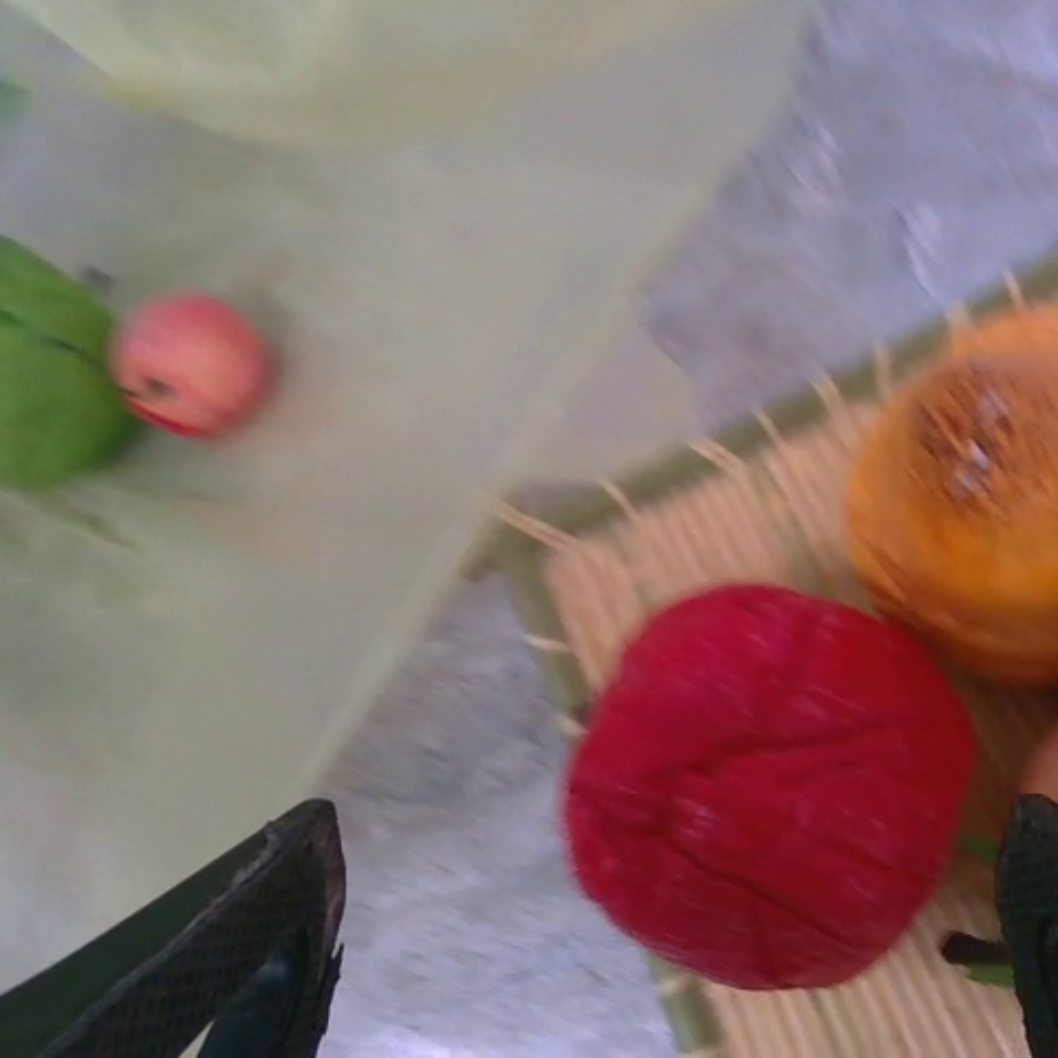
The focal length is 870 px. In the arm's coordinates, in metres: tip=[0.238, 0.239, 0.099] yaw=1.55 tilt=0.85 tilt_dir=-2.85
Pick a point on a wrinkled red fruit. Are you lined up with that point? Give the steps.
Wrinkled red fruit: pixel (774, 759)
Spot straight below the gripper: (737, 843)
Error right in the picture ≈ 0.005 m
Error up in the picture ≈ 0.011 m
Picture right, in the arm's axes = (cos(yaw), sin(yaw)) = (cos(1.55), sin(1.55)) = (0.021, 1.000)
Picture up, in the arm's axes = (-sin(yaw), cos(yaw)) = (-1.000, 0.021)
Move = error right · picture right + error up · picture up = 0.005 · (0.021, 1.000) + 0.011 · (-1.000, 0.021) = (-0.011, 0.005) m
Goal = tip + move = (0.238, 0.239) + (-0.011, 0.005) = (0.227, 0.244) m
Length of the move = √((-0.011)² + 0.005²) = 0.012 m
Lined up (within 0.02 m)? 0.012 < 0.02, so yes
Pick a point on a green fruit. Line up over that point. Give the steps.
Green fruit: pixel (36, 413)
Spot straight below the gripper: (737, 843)
Error right in the picture ≈ -0.214 m
Error up in the picture ≈ 0.116 m
Picture right, in the arm's axes = (cos(yaw), sin(yaw)) = (cos(1.55), sin(1.55)) = (0.021, 1.000)
Picture up, in the arm's axes = (-sin(yaw), cos(yaw)) = (-1.000, 0.021)
Move = error right · picture right + error up · picture up = -0.214 · (0.021, 1.000) + 0.116 · (-1.000, 0.021) = (-0.120, -0.212) m
Goal = tip + move = (0.238, 0.239) + (-0.120, -0.212) = (0.118, 0.027) m
Length of the move = √((-0.120)² + (-0.212)²) = 0.244 m
Lined up to begin with (within 0.02 m)? 0.244 ≥ 0.02, so no
